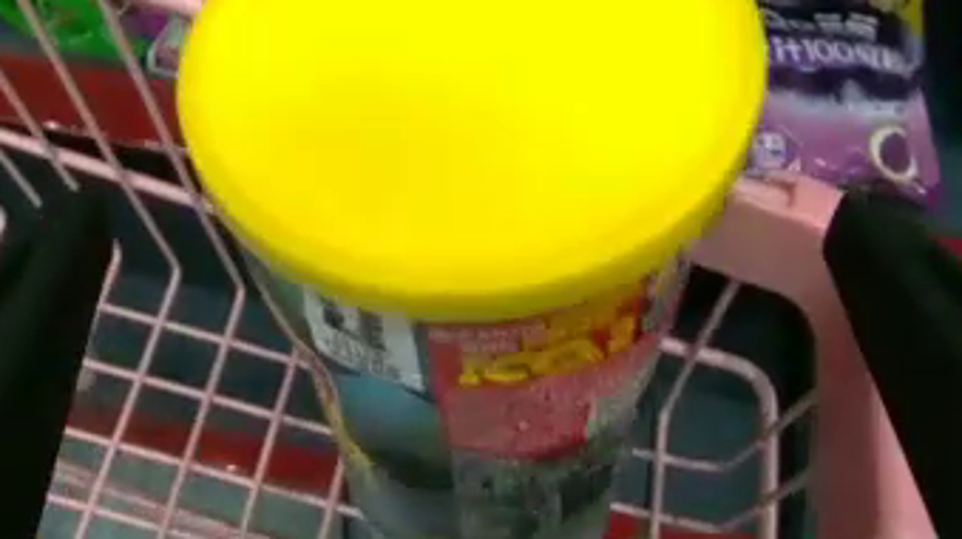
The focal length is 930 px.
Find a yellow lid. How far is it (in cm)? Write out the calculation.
Pixel: (472, 69)
Edge pixels: (180, 87), (761, 87)
Apparent span = 761 - 180 = 581 px
Actual span ≈ 6.4 cm
Distance from the camera = focal length * actual span / apparent span = 930 * 6.4 / 581 = 10.2 cm
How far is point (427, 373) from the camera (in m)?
0.109
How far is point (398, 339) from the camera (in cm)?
10.3
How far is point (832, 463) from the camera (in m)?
0.184
